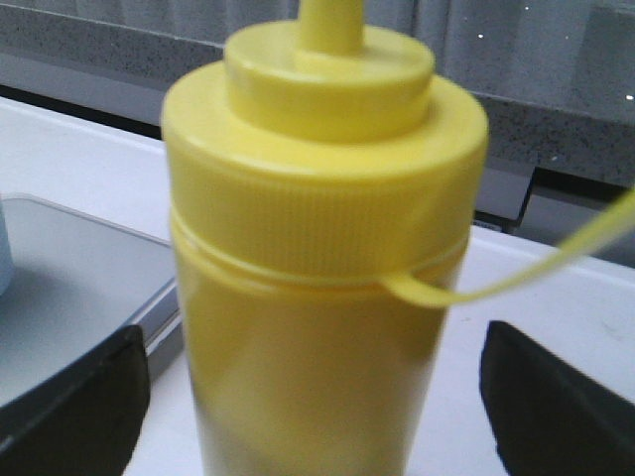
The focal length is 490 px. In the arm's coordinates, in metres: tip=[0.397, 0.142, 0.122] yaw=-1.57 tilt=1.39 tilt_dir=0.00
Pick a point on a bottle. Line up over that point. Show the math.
Bottle: at (318, 249)
Going straight down, the gripper lands at: (326, 360)
Error right in the image ≈ -0.003 m
Error up in the image ≈ -0.021 m, after correcting for the viewing angle (in raw pixels, the point is above the landing spot)
Image right, in the arm's axes = (cos(yaw), sin(yaw)) = (cos(-1.57), sin(-1.57)) = (0.001, -1.000)
Image up, in the arm's axes = (-sin(yaw), cos(yaw)) = (1.000, 0.001)
Move = error right × image right + error up × image up = -0.003 × (0.001, -1.000) + (-0.021) × (1.000, 0.001) = (-0.021, 0.003) m
New position = tip + move = (0.397, 0.142) + (-0.021, 0.003) = (0.376, 0.145) m
Distance to move = √((-0.021)² + 0.003²) = 0.021 m
Lined up before moving (within 0.02 m)? 0.021 ≥ 0.02, so no
